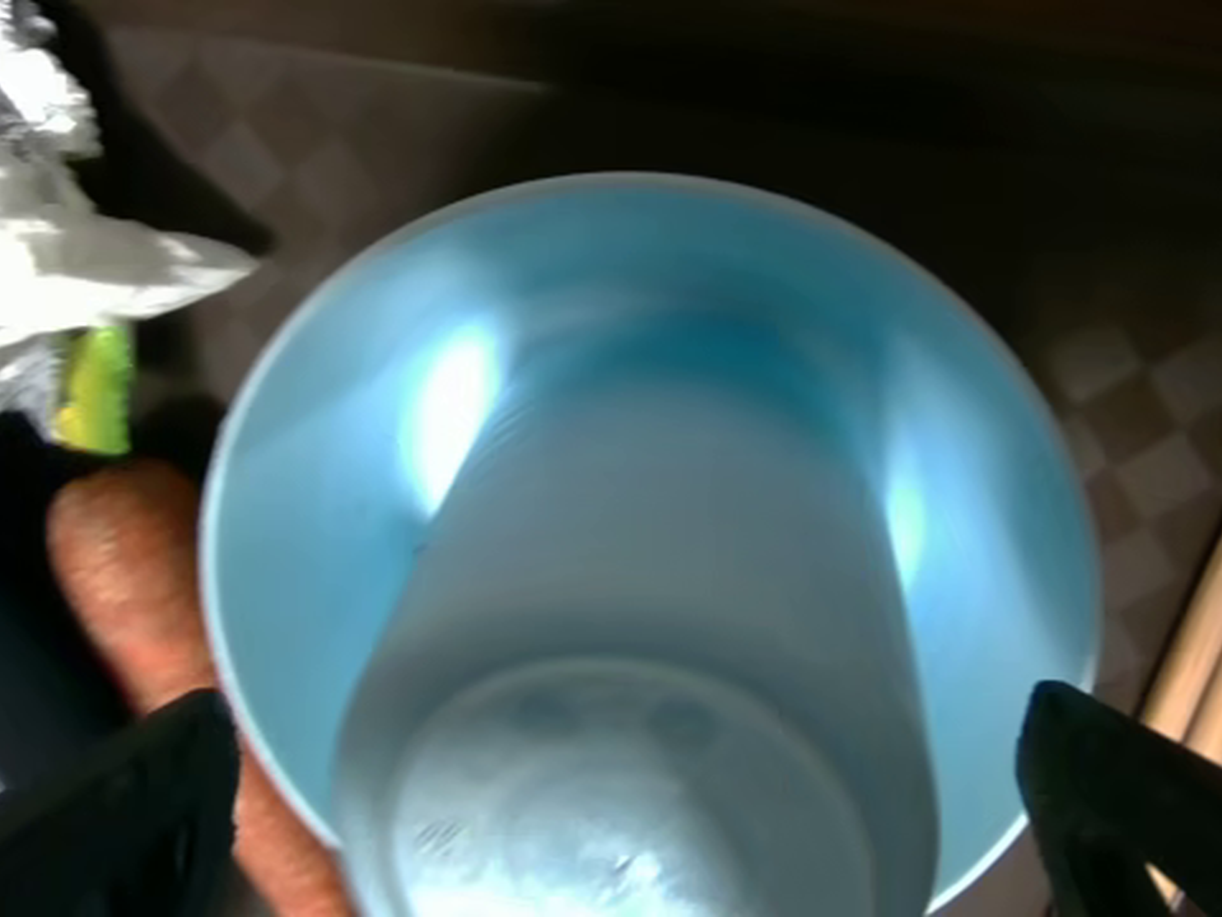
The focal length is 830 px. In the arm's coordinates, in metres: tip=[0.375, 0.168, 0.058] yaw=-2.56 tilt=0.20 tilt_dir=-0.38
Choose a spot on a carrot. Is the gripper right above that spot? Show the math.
Carrot: pixel (120, 526)
Going straight down, the gripper lands at: (606, 758)
Error right in the image: about -0.090 m
Error up in the image: about 0.008 m
Image right, in the arm's axes = (cos(yaw), sin(yaw)) = (cos(-2.56), sin(-2.56)) = (-0.836, -0.549)
Image up, in the arm's axes = (-sin(yaw), cos(yaw)) = (0.549, -0.836)
Move = error right * image right + error up * image up = -0.090 * (-0.836, -0.549) + 0.008 * (0.549, -0.836) = (0.080, 0.043) m
Goal = tip + move = (0.375, 0.168) + (0.080, 0.043) = (0.455, 0.211) m
Length of the move = sqrt(0.080^2 + 0.043^2) = 0.091 m
Lined up (within 0.02 m)? 0.091 >= 0.02, so no
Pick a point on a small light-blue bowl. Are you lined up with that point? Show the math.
Small light-blue bowl: pixel (357, 411)
Going straight down, the gripper lands at: (606, 758)
Error right in the image: about -0.037 m
Error up in the image: about 0.034 m
Image right, in the arm's axes = (cos(yaw), sin(yaw)) = (cos(-2.56), sin(-2.56)) = (-0.836, -0.549)
Image up, in the arm's axes = (-sin(yaw), cos(yaw)) = (0.549, -0.836)
Move = error right * image right + error up * image up = -0.037 * (-0.836, -0.549) + 0.034 * (0.549, -0.836) = (0.050, -0.008) m
Goal = tip + move = (0.375, 0.168) + (0.050, -0.008) = (0.425, 0.160) m
Length of the move = sqrt(0.050^2 + (-0.008)^2) = 0.051 m
Lined up (within 0.02 m)? 0.051 >= 0.02, so no
